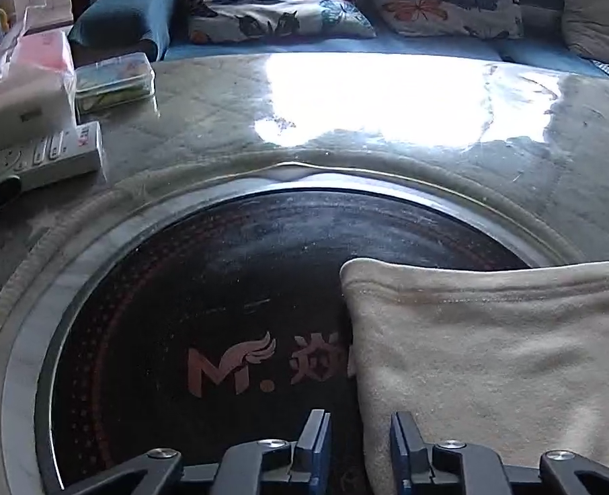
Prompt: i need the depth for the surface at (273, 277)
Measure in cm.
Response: Around 23.1cm.

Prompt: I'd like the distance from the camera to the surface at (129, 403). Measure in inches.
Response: 7.0in from the camera.

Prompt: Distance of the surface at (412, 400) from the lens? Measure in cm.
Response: Roughly 17.2cm.

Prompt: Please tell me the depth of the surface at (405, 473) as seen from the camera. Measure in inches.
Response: Close to 4.1in.

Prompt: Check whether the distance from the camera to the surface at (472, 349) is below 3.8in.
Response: No

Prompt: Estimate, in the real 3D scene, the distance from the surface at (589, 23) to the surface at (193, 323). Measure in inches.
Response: ~88.6in

